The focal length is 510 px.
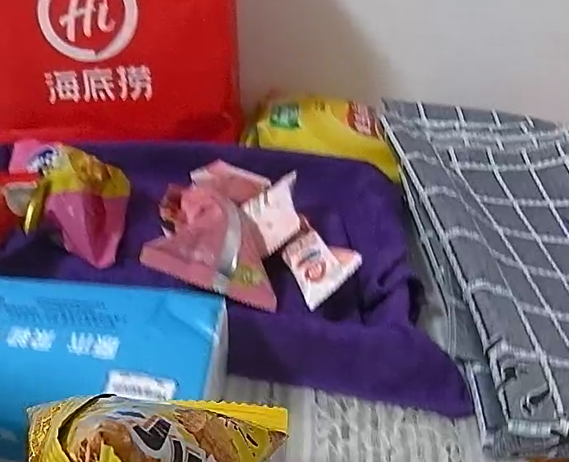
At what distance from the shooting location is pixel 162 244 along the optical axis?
0.275 metres

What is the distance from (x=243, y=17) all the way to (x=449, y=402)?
1.309 feet

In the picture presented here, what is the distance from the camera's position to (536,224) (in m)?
0.379

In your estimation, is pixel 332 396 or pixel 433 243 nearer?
pixel 332 396

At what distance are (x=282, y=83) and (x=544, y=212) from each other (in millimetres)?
281

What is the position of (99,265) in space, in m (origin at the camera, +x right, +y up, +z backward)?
(-0.121, -0.021, -0.320)

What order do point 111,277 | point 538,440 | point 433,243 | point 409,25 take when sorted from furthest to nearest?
point 409,25, point 433,243, point 111,277, point 538,440

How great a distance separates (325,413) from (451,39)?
0.421m

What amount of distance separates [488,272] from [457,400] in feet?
0.249

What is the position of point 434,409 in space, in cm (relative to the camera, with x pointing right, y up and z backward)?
(8.3, -8.8, -25.0)

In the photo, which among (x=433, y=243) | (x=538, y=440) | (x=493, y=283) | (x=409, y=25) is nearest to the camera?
(x=538, y=440)

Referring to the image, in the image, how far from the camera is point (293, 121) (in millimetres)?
445

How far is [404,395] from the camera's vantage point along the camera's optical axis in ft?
0.818

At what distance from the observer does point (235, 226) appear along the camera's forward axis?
0.968 ft

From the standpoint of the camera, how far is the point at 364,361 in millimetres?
245

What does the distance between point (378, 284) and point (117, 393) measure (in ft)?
0.523

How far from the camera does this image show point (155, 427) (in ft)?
0.247

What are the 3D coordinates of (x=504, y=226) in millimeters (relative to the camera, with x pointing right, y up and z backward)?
(170, 12, -365)

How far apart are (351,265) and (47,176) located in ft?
0.660

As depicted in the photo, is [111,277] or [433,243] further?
[433,243]

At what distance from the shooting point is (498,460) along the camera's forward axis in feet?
0.749

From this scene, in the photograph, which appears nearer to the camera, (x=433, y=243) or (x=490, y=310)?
(x=490, y=310)

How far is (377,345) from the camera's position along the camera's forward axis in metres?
0.242
